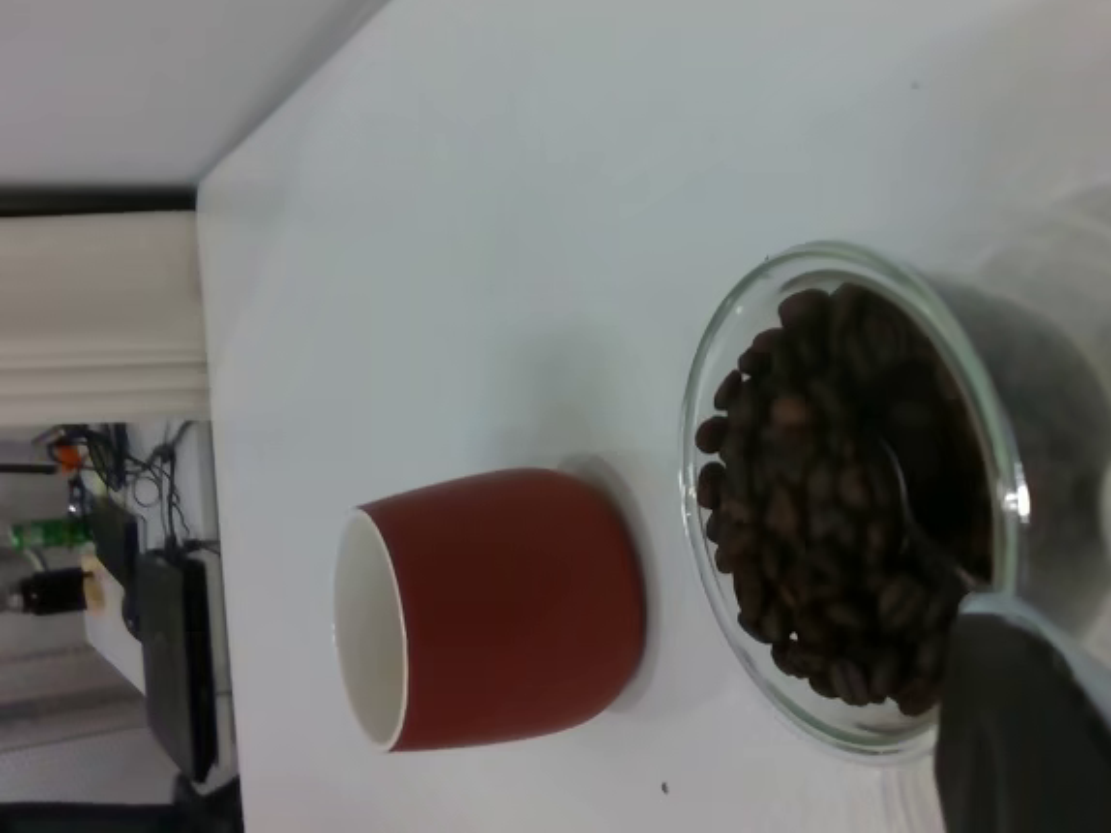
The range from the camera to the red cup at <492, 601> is 37.1cm.
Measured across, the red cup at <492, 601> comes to 11.1cm.
